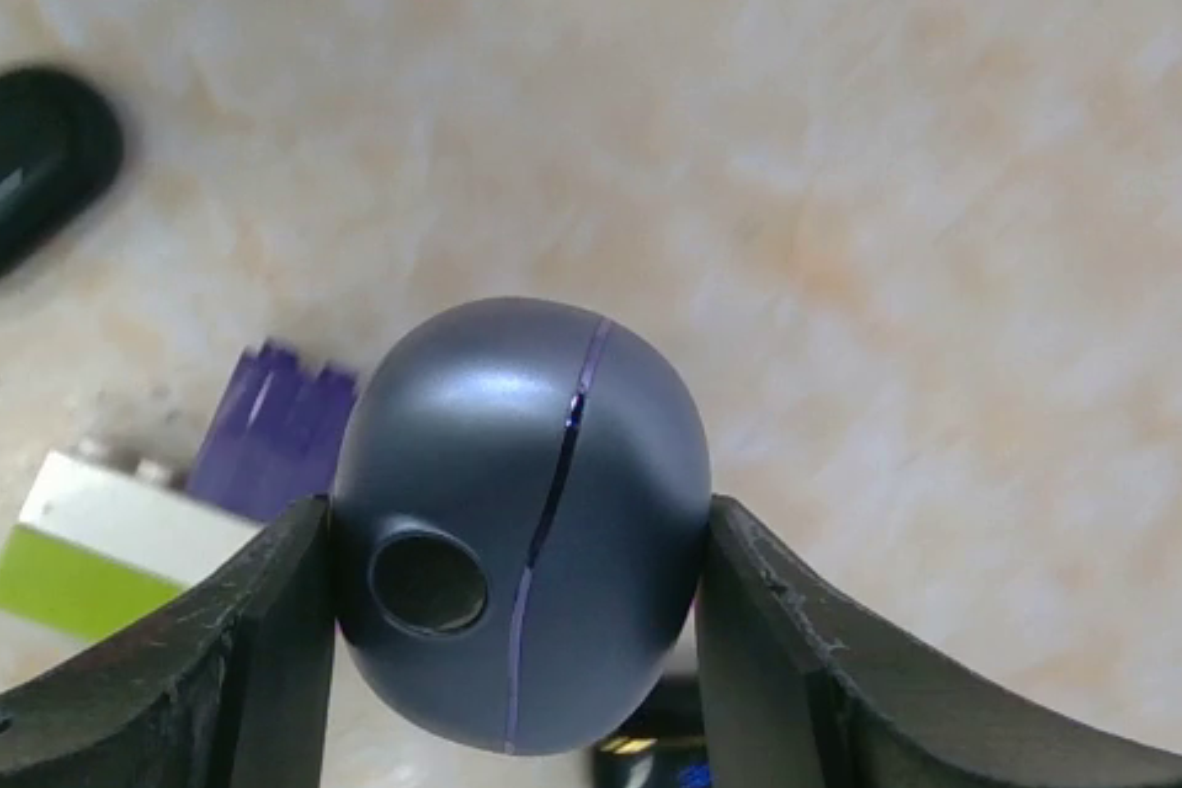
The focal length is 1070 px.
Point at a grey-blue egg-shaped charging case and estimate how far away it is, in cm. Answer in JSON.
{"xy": [523, 523], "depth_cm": 12.1}
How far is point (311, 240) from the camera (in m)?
0.295
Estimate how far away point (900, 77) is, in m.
0.338
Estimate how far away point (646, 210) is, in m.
0.316
